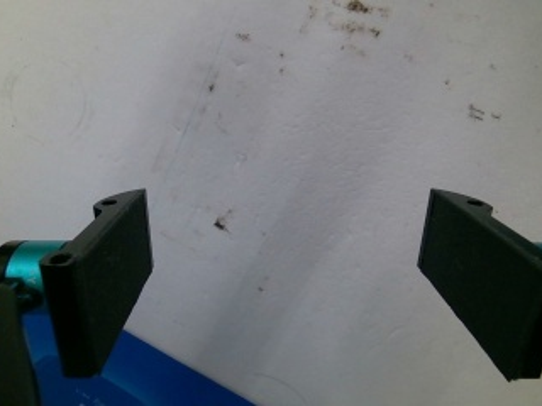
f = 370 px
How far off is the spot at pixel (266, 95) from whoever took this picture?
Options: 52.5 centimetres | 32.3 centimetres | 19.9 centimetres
19.9 centimetres
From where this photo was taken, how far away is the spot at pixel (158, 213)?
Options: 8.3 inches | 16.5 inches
8.3 inches
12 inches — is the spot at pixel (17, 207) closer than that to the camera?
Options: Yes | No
Yes
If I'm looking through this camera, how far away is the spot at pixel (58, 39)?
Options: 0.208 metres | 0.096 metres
0.208 metres
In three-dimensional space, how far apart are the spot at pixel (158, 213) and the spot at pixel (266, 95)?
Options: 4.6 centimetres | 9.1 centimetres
9.1 centimetres
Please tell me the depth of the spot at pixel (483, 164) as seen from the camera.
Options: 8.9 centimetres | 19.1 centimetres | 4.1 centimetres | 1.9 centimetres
19.1 centimetres
